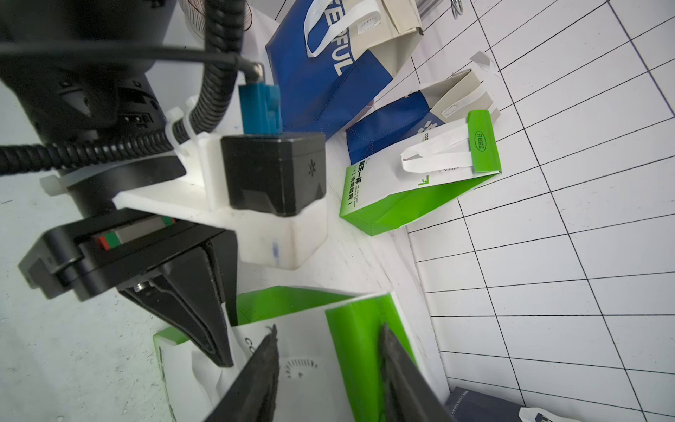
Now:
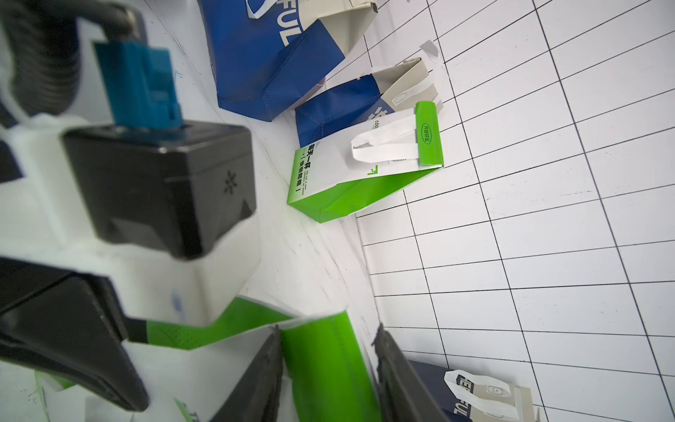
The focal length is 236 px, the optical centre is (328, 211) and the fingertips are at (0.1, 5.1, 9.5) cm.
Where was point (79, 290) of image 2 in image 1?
[202, 257]
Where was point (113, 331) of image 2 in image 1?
[217, 293]
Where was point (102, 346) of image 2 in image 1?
[210, 303]
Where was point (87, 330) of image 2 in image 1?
[204, 286]
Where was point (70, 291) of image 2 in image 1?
[198, 256]
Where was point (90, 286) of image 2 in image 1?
[207, 255]
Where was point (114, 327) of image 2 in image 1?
[218, 290]
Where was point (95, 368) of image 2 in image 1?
[205, 319]
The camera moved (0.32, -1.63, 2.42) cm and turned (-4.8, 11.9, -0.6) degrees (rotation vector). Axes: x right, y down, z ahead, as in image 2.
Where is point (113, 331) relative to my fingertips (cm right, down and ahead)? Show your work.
In image 1: (217, 293)
Lens distortion: small
Without the rotation = (217, 293) rotated by (4.8, -11.9, 0.6) degrees = (153, 279)
Disparity in y = 279 - 331 = -52 px
Pixels from centre = 279 - 211 = 68 px
Depth = (focal length × move down - pixels from centre × move ahead) / disparity = (236 × (-1.63) - 68 × 2.42) / (-52) = (-384.68 - 164.56) / (-52) = -549.24 / (-52) = 10.6 cm
Right of the camera ≈ -9.7 cm
Down from the camera ≈ 5.1 cm
Offset = (right, down, depth) - fingertips = (-9.7, 5.1, 10.6) - (0.1, 5.1, 9.5) = (-9.8, 0.0, 1.1) cm
Would the fingertips close on that exact spot? no
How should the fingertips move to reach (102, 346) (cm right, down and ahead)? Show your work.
In image 1: (210, 303)
Lens distortion: small
Without the rotation = (210, 303) rotated by (4.8, -11.9, 0.6) degrees = (145, 290)
Disparity in y = 290 - 346 = -56 px
Pixels from centre = 290 - 211 = 79 px
Depth = (focal length × move down - pixels from centre × move ahead) / disparity = (236 × (-1.63) - 79 × 2.42) / (-56) = (-384.68 - 191.18) / (-56) = -575.86 / (-56) = 10.3 cm
Right of the camera ≈ -9.9 cm
Down from the camera ≈ 5.5 cm
Offset = (right, down, depth) - fingertips = (-9.9, 5.5, 10.3) - (0.1, 5.1, 9.5) = (-10.0, 0.4, 0.8) cm
Would the fingertips close on that exact spot? no
